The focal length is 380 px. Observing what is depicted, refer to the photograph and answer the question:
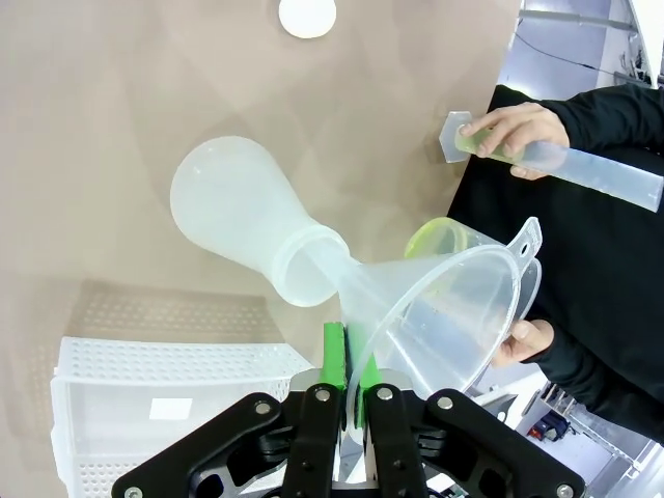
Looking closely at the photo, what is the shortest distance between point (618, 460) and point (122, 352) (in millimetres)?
6578

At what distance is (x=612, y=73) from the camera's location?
2387mm

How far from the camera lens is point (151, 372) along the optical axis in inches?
11.58

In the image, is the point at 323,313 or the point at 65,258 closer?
the point at 65,258

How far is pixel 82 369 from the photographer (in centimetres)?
25.4

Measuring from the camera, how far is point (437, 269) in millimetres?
121

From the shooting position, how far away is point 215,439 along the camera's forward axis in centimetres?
8.4

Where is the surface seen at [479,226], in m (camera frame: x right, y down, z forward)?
(0.213, -0.041, 0.521)

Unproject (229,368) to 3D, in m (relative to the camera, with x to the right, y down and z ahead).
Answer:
(-0.104, 0.113, 0.350)

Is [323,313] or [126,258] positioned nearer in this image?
[126,258]

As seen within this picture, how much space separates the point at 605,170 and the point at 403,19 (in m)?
0.262

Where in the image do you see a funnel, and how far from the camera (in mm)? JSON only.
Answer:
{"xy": [445, 312], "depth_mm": 168}

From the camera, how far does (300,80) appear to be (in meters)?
0.323

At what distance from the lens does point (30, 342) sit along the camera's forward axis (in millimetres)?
265

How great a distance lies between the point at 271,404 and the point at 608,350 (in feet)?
1.634

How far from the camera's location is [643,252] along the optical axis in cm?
35.1

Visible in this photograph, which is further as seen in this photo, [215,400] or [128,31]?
[215,400]

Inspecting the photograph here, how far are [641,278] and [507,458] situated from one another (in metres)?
0.439
